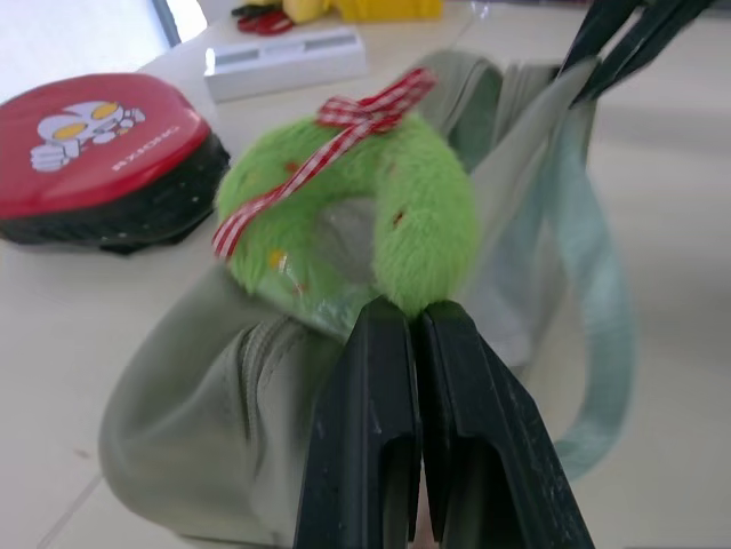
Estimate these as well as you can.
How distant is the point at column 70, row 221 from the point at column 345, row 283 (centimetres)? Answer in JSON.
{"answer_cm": 29.7}
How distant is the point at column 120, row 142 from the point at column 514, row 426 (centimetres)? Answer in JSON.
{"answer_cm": 37.5}
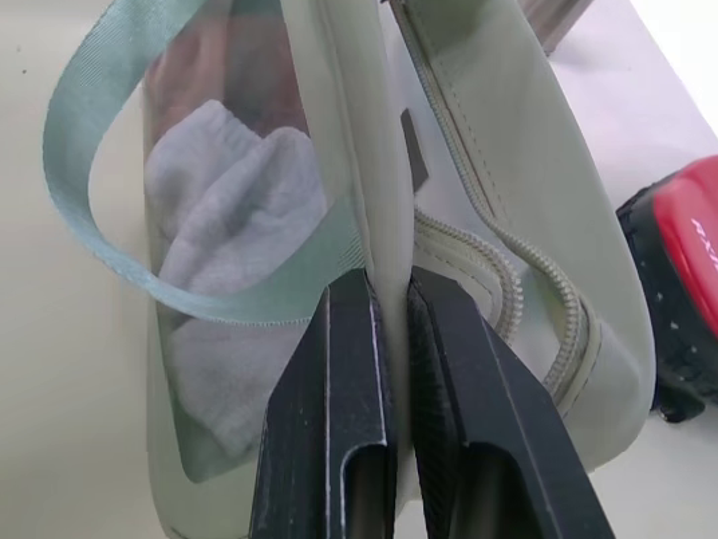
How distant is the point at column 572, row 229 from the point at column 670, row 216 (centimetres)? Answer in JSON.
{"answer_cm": 24.5}
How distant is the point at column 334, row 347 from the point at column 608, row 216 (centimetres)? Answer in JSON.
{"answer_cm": 8.8}
